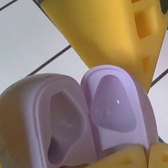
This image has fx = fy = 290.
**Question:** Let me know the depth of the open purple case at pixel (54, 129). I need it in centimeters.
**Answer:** Its depth is about 8.8 cm.

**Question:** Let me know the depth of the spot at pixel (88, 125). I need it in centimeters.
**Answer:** Its depth is about 9.5 cm.

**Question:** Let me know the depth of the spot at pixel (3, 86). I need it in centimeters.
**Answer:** Its depth is about 34.7 cm.

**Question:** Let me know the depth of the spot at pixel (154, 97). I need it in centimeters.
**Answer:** Its depth is about 31.5 cm.

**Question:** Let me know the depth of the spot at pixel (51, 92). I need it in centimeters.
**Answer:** Its depth is about 8.4 cm.

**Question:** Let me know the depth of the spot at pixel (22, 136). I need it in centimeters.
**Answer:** Its depth is about 8.5 cm.

